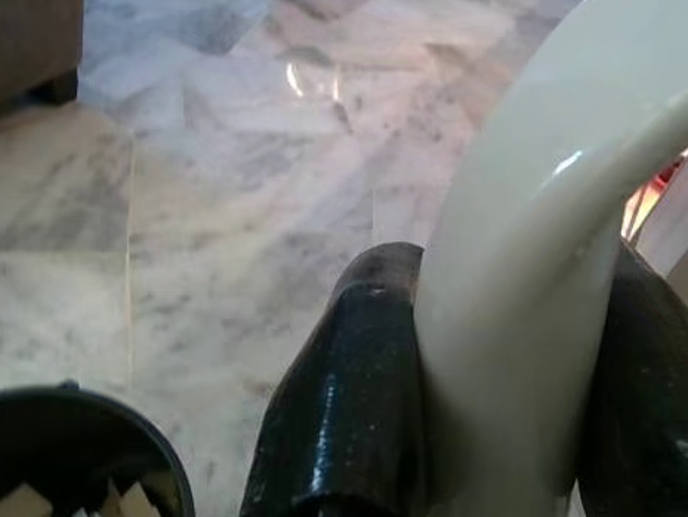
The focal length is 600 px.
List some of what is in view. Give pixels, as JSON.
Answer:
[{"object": "curved dustpan handle", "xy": [548, 270]}]

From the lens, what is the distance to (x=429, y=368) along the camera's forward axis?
6.5 centimetres

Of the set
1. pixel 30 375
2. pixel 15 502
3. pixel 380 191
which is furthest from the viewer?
pixel 380 191

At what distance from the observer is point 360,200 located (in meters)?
1.19

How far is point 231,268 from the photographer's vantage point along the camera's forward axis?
40.49 inches

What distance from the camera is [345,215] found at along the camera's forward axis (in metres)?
1.16

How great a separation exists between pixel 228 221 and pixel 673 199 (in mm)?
800

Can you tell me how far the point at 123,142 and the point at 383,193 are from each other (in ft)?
1.71

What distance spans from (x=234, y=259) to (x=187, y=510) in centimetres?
57.4

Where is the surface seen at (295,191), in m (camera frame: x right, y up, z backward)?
(-0.095, 0.132, -1.183)

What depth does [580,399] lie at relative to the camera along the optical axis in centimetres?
6.6

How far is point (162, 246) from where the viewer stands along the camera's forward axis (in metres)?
1.04

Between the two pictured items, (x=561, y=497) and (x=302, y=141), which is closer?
(x=561, y=497)

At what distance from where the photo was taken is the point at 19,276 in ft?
3.16

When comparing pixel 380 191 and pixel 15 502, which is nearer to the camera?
pixel 15 502

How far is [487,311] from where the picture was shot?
5.8cm

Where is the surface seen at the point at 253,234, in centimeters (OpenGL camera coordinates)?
(-16.0, 4.4, -108.7)

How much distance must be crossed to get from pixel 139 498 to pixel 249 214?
595mm
